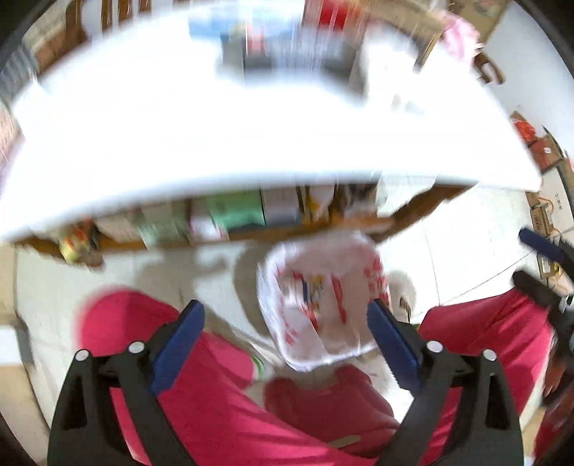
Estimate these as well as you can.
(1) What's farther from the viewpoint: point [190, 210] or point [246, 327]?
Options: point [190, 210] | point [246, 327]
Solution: point [246, 327]
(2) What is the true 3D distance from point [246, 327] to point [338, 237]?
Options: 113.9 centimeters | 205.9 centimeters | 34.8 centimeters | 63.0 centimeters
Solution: 34.8 centimeters
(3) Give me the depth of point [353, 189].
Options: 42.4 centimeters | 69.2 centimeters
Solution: 42.4 centimeters
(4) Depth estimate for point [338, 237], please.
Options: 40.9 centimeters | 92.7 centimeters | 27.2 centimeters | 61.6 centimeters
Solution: 40.9 centimeters
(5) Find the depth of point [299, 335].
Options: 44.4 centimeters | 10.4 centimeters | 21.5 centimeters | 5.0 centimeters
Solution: 44.4 centimeters
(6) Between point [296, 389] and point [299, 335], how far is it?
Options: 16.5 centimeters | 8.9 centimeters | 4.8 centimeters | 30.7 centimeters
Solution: 16.5 centimeters
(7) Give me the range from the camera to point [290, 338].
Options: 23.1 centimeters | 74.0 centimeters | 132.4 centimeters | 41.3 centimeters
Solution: 41.3 centimeters
